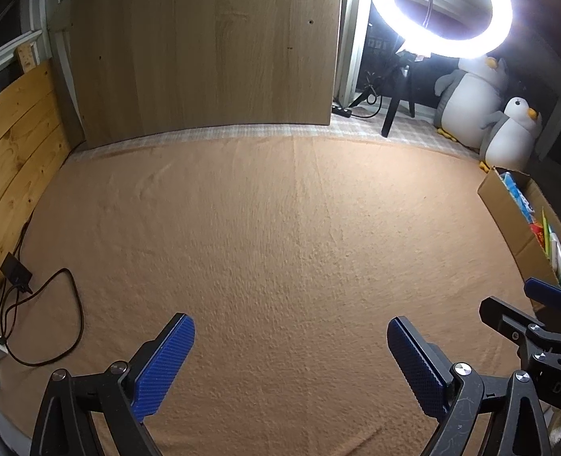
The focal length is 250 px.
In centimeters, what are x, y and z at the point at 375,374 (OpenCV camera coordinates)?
(8.9, 13.6, 18.7)

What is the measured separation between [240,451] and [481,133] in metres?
0.709

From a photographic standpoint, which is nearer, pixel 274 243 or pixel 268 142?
pixel 274 243

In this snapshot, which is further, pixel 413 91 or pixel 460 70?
pixel 413 91

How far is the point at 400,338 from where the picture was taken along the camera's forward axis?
0.293 feet

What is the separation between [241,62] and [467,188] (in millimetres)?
476

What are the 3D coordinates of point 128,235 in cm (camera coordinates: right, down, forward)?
(-20.3, 0.7, 28.3)

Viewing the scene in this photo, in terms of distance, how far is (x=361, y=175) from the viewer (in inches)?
14.03

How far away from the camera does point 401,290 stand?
0.241 metres

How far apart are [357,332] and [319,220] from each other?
0.469ft

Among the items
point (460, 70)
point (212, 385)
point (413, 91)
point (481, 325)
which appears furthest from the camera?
point (413, 91)

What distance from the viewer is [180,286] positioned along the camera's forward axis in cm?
24.3

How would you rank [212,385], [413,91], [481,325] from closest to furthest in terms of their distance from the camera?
1. [212,385]
2. [481,325]
3. [413,91]

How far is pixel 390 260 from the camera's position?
265 millimetres

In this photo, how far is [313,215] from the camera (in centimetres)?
30.4

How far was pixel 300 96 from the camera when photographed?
0.416m

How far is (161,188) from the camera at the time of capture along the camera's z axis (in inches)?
13.22

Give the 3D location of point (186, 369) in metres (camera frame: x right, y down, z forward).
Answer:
(-0.090, 0.130, 0.189)

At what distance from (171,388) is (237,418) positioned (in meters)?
0.068

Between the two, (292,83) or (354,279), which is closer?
(354,279)

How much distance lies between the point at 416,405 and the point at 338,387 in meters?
0.085

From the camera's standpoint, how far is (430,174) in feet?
1.224

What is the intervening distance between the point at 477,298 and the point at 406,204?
169 millimetres
